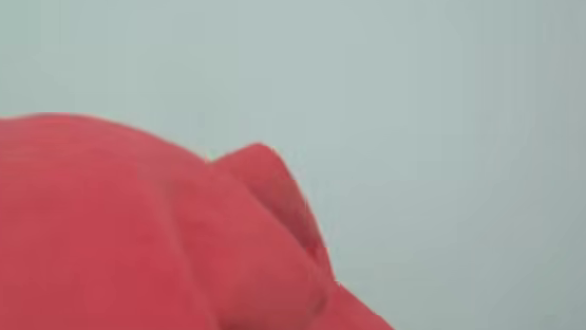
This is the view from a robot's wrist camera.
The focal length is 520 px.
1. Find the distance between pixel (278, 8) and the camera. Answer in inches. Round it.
25 inches
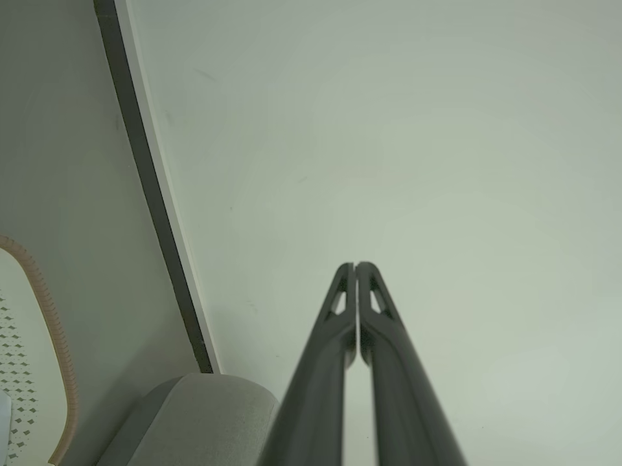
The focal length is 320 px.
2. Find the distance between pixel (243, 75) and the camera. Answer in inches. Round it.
25 inches
